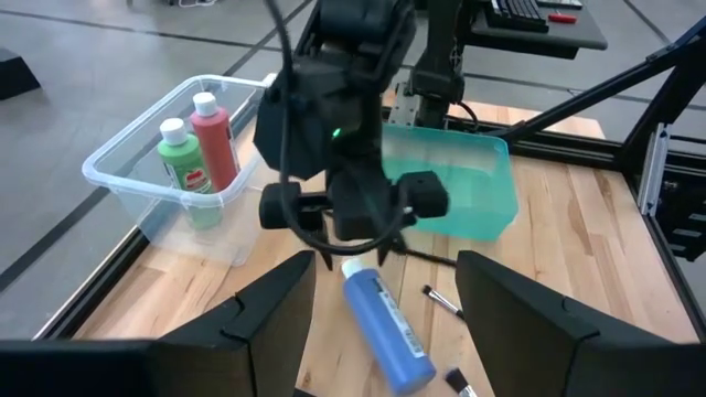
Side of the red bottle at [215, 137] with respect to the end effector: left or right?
Left

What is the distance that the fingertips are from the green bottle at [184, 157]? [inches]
15.8 in

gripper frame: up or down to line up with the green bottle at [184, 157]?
Down

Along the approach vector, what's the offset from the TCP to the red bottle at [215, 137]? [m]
0.378 m

